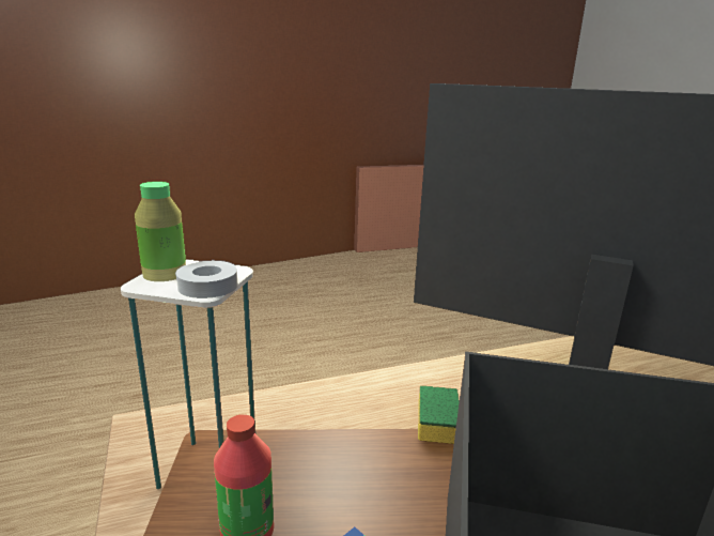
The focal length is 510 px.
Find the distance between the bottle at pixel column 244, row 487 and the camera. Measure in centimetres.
Depth: 54.8 centimeters.

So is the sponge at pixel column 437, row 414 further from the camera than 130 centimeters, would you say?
no

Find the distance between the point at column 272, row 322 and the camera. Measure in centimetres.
The camera is 254.6 centimeters from the point at column 272, row 322.

